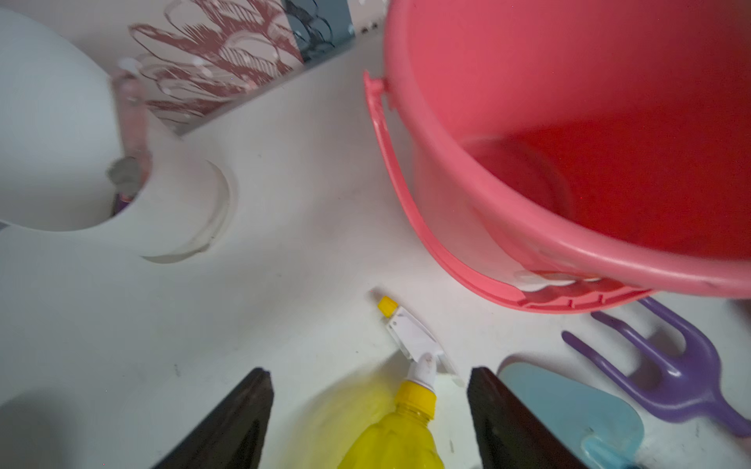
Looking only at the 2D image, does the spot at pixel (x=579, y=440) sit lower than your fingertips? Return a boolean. True
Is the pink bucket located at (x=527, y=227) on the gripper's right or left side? Right
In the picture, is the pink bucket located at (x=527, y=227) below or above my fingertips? Above
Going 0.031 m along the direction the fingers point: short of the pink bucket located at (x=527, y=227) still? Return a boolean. False
